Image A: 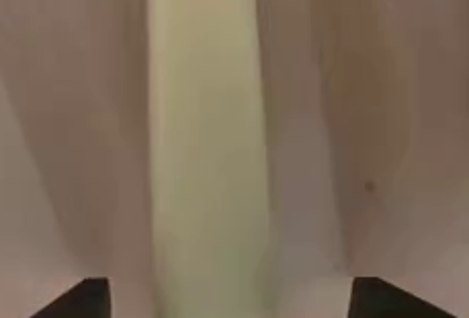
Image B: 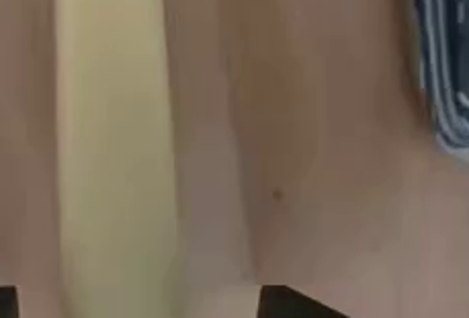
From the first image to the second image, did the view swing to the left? no
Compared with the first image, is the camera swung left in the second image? no
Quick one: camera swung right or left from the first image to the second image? right
